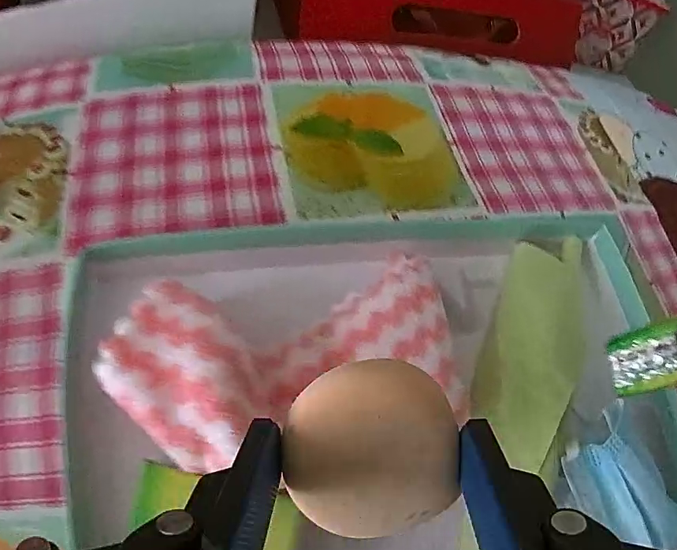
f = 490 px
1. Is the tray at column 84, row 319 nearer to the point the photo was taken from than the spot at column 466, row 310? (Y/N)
Y
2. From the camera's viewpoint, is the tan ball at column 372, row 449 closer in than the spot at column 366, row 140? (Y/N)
Y
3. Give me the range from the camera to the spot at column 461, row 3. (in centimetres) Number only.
43
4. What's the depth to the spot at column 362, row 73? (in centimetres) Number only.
33
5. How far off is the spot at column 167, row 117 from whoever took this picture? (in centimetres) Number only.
28
